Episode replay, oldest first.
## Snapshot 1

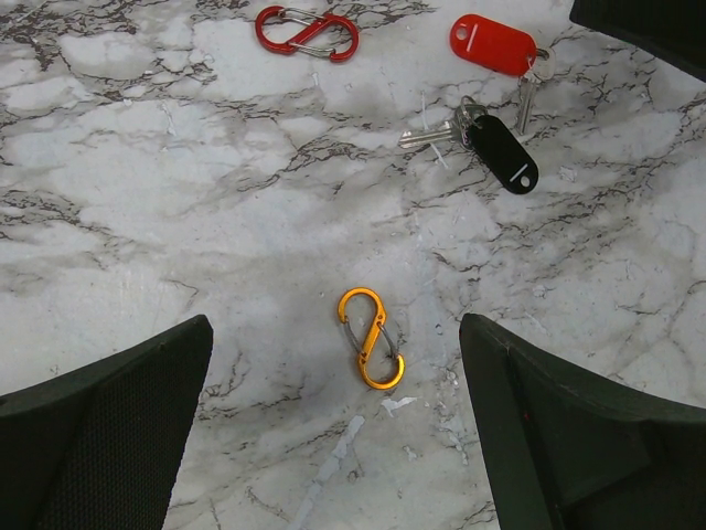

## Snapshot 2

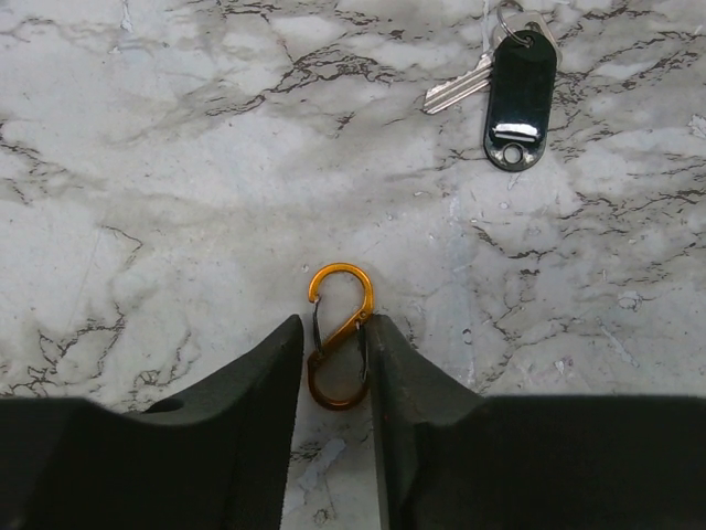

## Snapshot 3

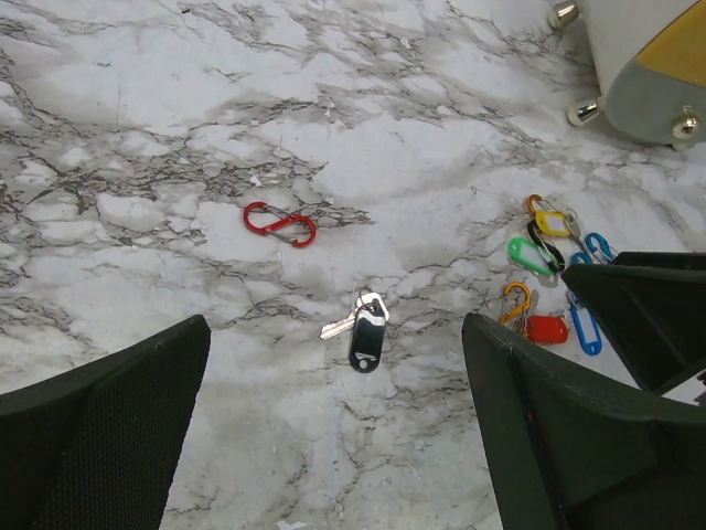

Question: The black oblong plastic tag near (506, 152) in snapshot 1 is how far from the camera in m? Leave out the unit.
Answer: 0.228

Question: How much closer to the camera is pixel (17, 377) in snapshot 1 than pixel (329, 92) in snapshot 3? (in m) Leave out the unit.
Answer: 0.165

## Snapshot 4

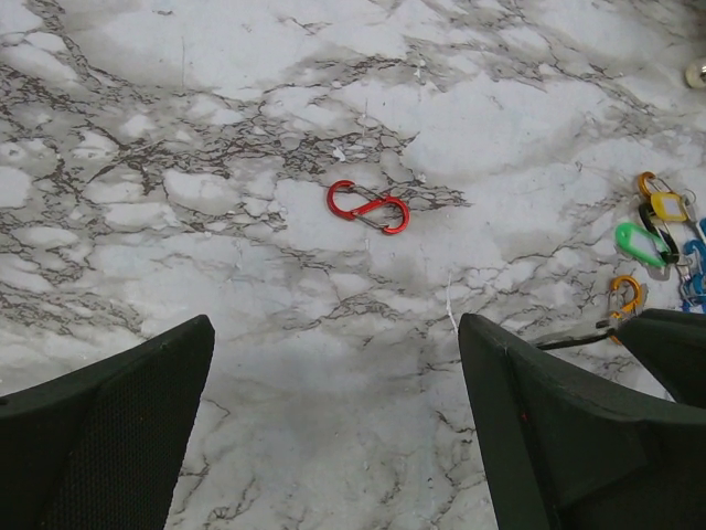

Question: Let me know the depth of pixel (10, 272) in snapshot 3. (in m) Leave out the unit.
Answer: 0.241

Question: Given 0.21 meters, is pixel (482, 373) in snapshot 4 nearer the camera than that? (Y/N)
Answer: Y

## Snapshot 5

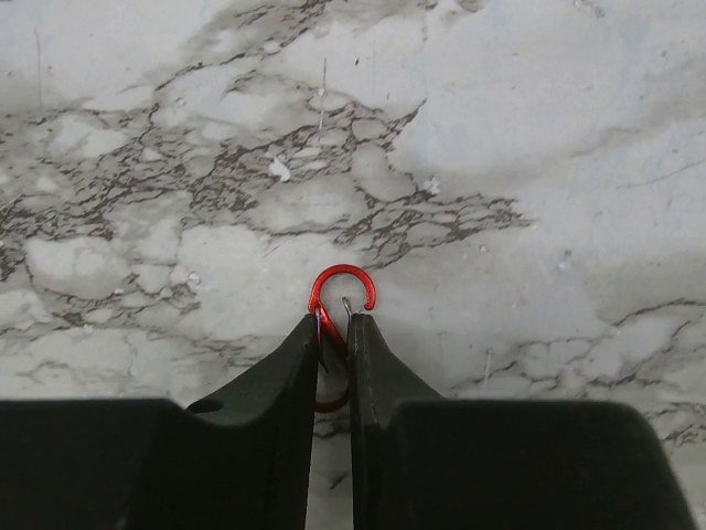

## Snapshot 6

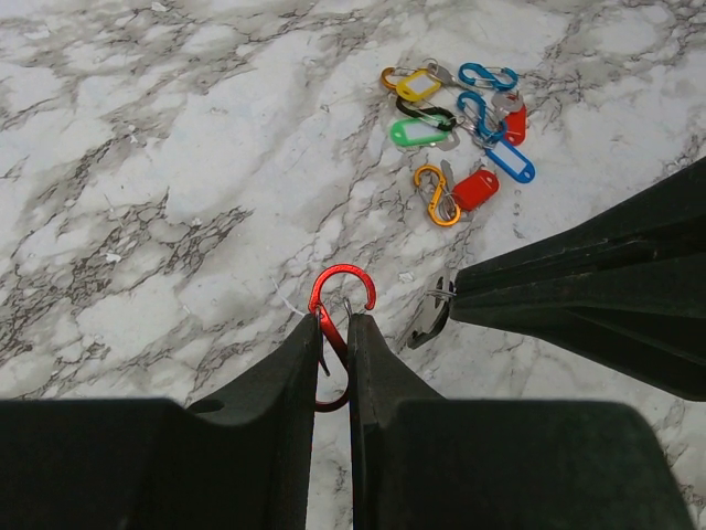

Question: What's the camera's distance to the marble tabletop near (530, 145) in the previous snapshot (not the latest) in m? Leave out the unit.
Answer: 0.155

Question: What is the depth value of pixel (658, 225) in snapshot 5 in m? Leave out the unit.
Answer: 0.151

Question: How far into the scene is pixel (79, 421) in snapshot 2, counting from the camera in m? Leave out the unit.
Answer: 0.033

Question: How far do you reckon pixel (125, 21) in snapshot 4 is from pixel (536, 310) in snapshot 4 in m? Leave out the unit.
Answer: 0.302

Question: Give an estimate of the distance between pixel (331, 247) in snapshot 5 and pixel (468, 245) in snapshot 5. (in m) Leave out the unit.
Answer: 0.049

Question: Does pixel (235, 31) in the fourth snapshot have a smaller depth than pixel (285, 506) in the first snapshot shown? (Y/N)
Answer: N

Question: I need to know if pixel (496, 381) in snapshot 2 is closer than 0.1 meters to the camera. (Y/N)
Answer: N

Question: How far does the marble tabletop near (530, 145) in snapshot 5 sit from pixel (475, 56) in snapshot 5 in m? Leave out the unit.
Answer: 0.038

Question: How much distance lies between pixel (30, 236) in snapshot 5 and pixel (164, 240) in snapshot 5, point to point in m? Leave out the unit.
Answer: 0.052

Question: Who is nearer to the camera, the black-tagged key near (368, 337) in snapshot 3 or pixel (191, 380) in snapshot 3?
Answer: pixel (191, 380) in snapshot 3

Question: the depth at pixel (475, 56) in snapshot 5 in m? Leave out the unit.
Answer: 0.158

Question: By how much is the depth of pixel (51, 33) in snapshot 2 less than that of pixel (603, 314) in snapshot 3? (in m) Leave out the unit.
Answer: 0.082

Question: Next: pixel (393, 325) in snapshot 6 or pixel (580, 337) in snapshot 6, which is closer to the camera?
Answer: pixel (580, 337) in snapshot 6

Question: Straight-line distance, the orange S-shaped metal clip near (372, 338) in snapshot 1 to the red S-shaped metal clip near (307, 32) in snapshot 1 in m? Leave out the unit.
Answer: 0.154

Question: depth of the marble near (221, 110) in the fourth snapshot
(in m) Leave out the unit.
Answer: 0.246

